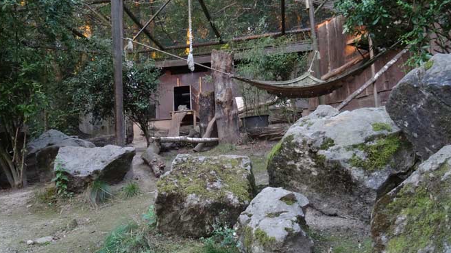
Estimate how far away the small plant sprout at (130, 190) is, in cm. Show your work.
Endpoints: (122, 189), (139, 189)
Actual size ≈ 22.6 cm
Apparent size = 139 - 122 = 17 px
Focal length ≈ 390 px
Depth = focal length × actual size / apparent size = 390 × 22.6 / 17 = 518.5 cm
